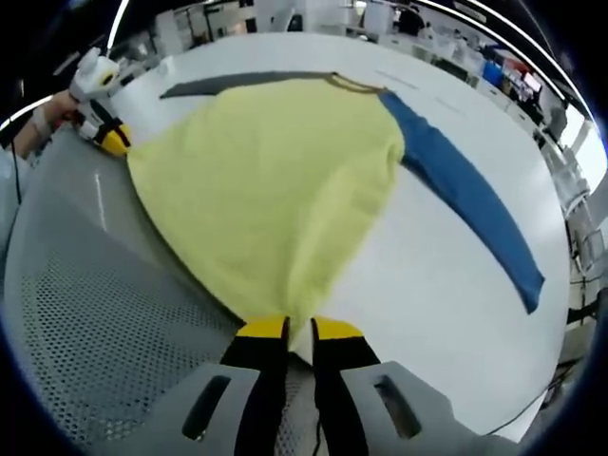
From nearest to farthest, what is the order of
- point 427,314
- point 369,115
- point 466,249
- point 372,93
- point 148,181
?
1. point 427,314
2. point 466,249
3. point 148,181
4. point 369,115
5. point 372,93

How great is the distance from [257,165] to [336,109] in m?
0.162

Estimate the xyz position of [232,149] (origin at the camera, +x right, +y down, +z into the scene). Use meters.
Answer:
(-0.085, -0.099, 0.229)

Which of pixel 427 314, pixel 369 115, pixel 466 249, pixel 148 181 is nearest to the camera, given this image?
pixel 427 314

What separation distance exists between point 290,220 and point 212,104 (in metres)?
0.286

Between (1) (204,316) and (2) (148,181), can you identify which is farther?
(2) (148,181)

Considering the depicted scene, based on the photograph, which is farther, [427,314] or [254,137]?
[254,137]

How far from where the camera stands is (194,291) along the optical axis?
0.493ft

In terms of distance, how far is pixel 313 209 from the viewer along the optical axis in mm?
174

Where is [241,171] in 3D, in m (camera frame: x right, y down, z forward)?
(-0.065, -0.063, 0.209)

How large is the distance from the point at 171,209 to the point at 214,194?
5.5cm

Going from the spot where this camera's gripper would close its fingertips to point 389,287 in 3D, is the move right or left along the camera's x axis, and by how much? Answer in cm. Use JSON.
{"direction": "right", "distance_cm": 6.2}

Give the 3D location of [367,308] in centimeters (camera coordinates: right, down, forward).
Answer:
(5.1, 6.1, 14.1)

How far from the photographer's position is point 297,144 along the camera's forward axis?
0.227 m

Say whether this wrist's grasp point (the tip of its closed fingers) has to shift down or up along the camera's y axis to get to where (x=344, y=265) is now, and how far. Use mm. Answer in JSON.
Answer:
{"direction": "up", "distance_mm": 26}

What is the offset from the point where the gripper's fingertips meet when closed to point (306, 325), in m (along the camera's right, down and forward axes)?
(-0.007, 0.015, 0.008)

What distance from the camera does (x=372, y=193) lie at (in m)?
0.185

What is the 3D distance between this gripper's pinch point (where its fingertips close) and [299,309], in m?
0.015

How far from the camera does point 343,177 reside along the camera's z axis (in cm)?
19.0

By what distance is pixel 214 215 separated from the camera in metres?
0.184

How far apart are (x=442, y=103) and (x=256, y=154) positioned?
461mm

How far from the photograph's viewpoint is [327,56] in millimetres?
452

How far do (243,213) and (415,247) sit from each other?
0.163 meters

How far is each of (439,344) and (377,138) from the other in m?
0.241

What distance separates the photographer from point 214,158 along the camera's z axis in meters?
0.224

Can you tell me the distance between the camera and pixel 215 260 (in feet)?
0.529

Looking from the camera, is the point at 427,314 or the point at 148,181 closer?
the point at 427,314
